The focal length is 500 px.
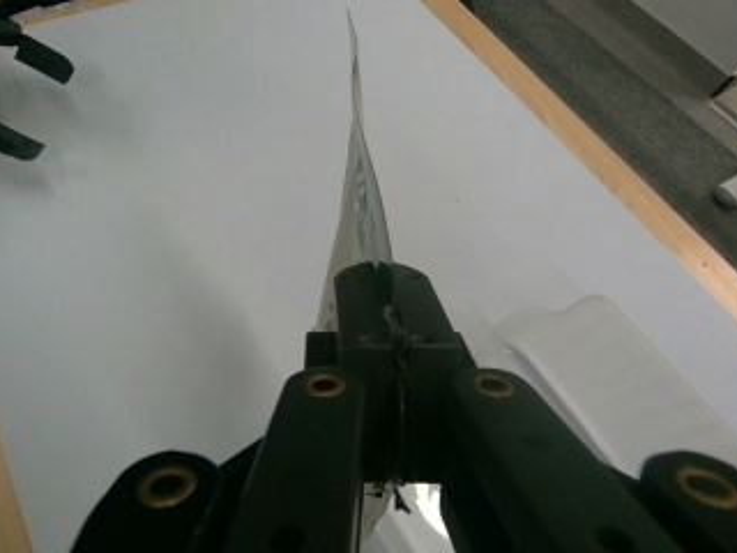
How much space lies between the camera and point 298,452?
6.0cm

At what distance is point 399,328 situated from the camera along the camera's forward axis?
9.0 centimetres

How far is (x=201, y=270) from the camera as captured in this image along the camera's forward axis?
14.41 inches

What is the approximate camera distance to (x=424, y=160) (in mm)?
443

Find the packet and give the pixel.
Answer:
(362, 208)

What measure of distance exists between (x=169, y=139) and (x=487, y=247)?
28.0cm

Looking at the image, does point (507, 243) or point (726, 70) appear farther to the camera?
point (726, 70)

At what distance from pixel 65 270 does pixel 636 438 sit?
422 mm

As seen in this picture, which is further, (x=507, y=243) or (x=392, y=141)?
(x=392, y=141)

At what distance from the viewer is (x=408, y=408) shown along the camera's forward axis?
0.083 meters

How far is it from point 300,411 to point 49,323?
33.9cm

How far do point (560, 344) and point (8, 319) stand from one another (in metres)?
0.396

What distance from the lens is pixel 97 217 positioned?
37.1 centimetres

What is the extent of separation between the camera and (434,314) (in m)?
0.095

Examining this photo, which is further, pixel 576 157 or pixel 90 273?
pixel 576 157

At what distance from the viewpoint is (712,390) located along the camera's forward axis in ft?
1.271

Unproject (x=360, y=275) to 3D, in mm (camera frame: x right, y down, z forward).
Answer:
(-2, 0, 124)

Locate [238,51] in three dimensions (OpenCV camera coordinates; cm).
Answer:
(-12.4, -21.4, 46.7)
